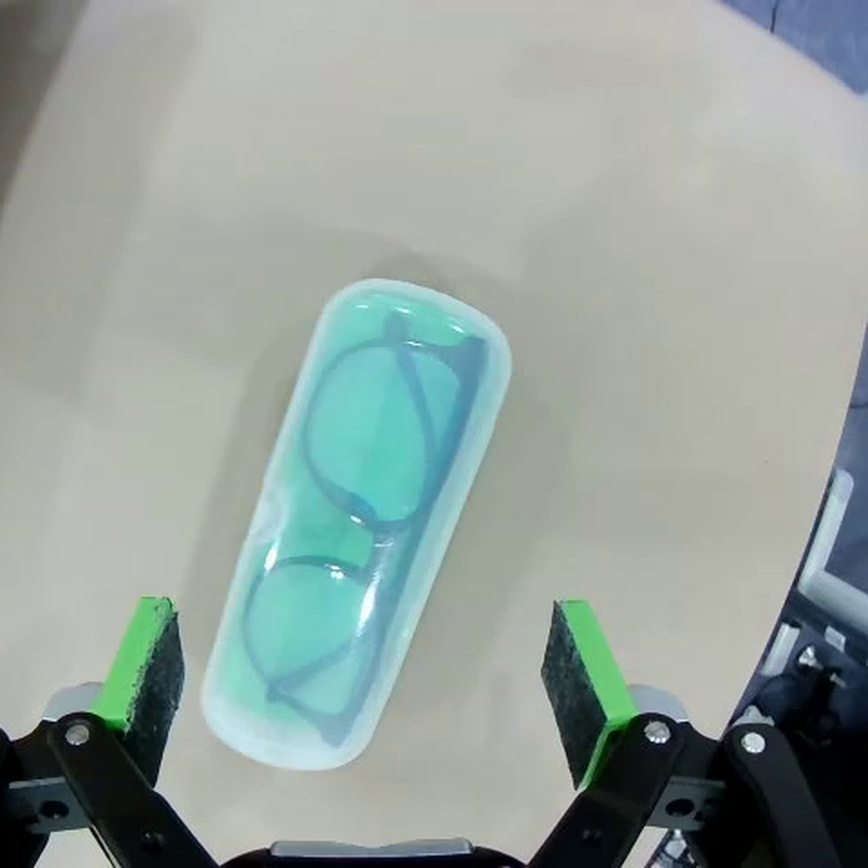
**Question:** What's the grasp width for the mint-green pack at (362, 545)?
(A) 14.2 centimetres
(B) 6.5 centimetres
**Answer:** B

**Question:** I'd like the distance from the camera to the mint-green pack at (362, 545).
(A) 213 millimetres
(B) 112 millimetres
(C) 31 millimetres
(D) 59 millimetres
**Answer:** A

